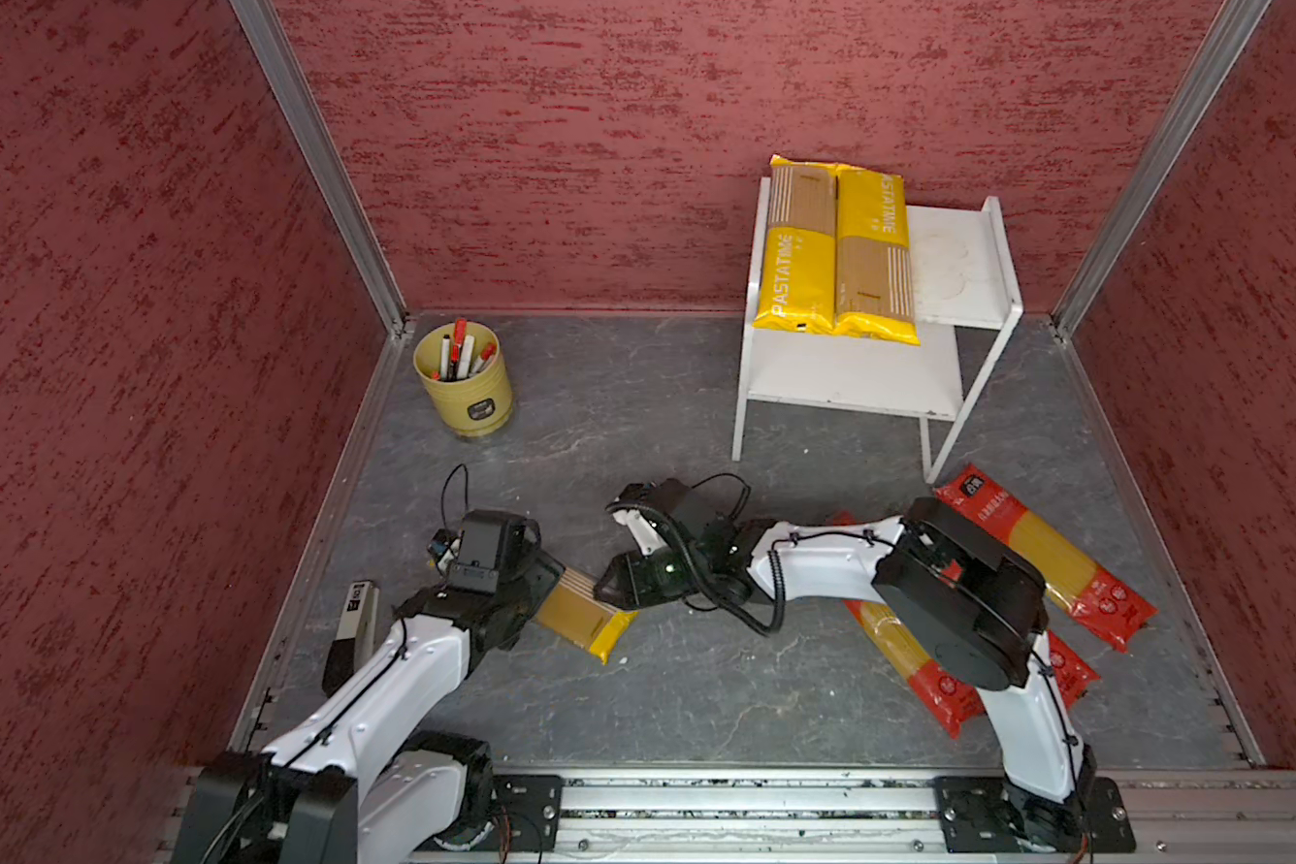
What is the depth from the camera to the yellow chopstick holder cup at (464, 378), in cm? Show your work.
Physical size ≈ 17.1 cm
Edge pixels: (446, 321), (483, 434)
Size in the image = √((483 − 446)² + (434 − 321)²) = 119 px
Focal length ≈ 700 px
Depth = focal length × physical size / size in the image = 700 × 17.1 / 119 = 100.6 cm
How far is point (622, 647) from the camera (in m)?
0.87
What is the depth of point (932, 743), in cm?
80.4
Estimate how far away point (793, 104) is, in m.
0.95
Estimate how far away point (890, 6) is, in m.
0.85
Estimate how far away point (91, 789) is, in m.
0.65
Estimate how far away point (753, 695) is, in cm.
83.9
